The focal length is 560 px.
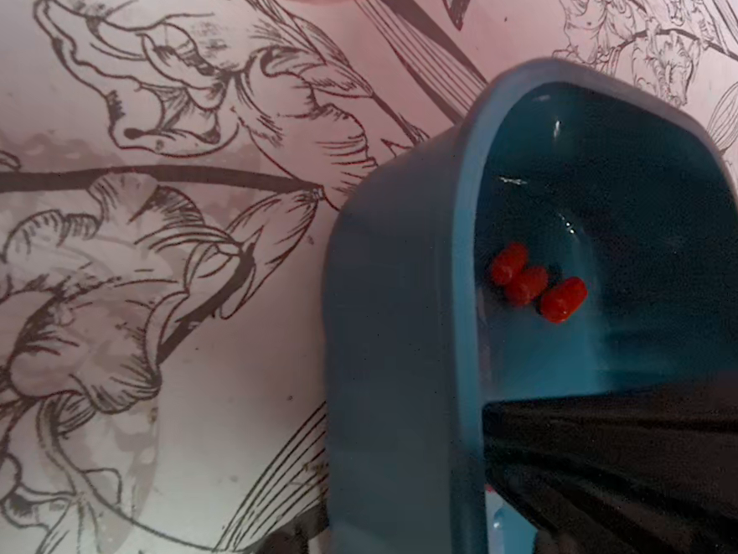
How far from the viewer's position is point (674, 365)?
0.20 metres

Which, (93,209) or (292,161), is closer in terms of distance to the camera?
(93,209)

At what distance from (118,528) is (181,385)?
1.13 inches

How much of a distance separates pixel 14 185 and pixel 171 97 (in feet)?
0.12

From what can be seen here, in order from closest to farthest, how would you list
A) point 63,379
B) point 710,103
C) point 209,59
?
point 63,379 < point 209,59 < point 710,103

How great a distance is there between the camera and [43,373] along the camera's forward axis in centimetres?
11.9

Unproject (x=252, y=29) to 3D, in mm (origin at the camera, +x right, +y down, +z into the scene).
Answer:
(-30, -62, 152)

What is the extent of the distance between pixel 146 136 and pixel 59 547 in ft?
0.27

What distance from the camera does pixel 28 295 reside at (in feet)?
0.39

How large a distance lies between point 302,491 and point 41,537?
0.187 ft

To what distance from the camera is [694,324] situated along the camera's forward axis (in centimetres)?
19.4

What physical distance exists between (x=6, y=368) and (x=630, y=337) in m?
0.19

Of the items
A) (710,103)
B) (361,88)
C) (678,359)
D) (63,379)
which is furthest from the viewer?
(710,103)

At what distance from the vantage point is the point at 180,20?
0.14 m

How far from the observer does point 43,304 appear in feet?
0.39

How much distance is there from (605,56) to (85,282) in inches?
10.05

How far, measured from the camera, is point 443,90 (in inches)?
7.67

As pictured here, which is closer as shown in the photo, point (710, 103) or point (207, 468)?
point (207, 468)

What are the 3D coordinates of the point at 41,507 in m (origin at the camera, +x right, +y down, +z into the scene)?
(-0.062, 0.041, 0.118)

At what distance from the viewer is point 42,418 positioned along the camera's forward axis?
0.12 metres

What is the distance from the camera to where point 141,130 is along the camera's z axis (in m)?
0.13

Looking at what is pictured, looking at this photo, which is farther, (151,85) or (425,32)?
(425,32)

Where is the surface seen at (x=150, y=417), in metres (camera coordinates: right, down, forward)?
(-0.047, 0.028, 0.130)
